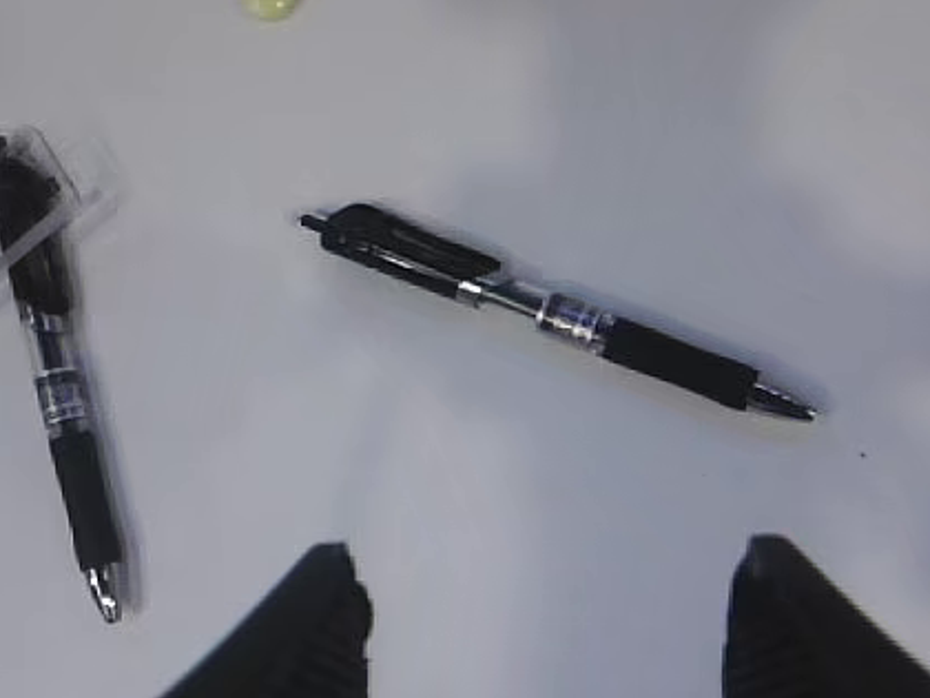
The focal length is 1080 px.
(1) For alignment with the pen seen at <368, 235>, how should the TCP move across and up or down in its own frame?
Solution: 42 millimeters left, 21 millimeters down
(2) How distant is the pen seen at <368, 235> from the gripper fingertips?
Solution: 188 millimeters
